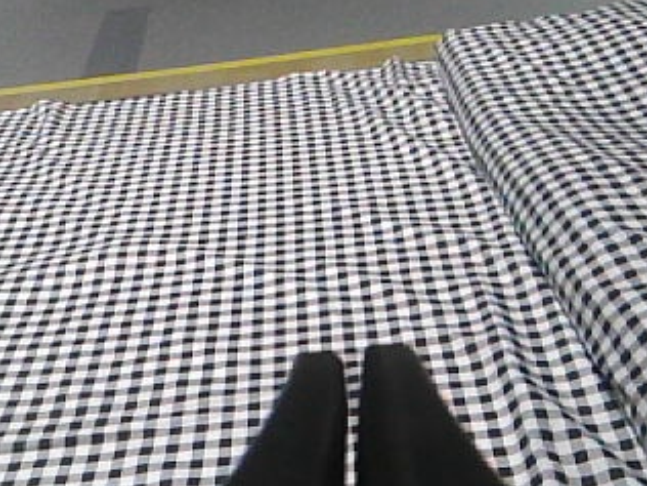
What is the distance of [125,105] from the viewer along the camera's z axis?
4.808 ft

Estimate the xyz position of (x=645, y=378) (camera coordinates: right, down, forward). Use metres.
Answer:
(0.229, 0.096, 0.726)

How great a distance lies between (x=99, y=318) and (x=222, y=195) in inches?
9.81

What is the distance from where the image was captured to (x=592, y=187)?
93.8cm

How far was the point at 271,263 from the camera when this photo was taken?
1019mm

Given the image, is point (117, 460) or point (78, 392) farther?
point (78, 392)

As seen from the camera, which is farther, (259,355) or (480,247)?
(480,247)

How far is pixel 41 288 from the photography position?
3.378ft

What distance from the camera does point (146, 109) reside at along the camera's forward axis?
1437 millimetres

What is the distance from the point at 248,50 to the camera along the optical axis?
311.8 cm

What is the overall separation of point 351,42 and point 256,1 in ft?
2.031

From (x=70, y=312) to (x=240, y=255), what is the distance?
17.4 cm

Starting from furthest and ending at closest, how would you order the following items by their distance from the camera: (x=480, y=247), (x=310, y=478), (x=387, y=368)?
1. (x=480, y=247)
2. (x=387, y=368)
3. (x=310, y=478)

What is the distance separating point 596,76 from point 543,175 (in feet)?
0.770

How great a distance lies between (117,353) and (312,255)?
0.723ft

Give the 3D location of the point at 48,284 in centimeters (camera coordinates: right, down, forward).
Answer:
(-27.6, 4.0, 103.6)

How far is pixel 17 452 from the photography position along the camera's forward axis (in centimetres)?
81.7

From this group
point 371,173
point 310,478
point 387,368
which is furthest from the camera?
point 371,173

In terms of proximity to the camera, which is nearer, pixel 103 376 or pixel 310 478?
pixel 310 478

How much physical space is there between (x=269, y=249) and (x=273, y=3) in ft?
8.554

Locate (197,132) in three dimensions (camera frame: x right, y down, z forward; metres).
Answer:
(-0.166, -0.146, 1.340)

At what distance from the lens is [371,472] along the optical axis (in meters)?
0.100

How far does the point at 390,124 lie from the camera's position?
127.8cm
